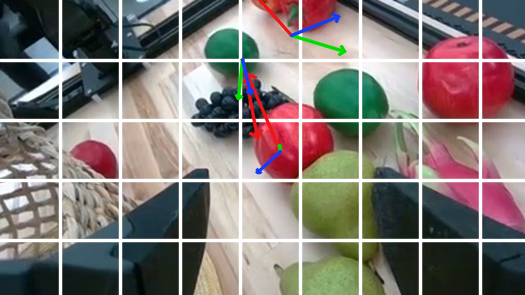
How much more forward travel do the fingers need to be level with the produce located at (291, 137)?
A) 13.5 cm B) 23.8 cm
B)
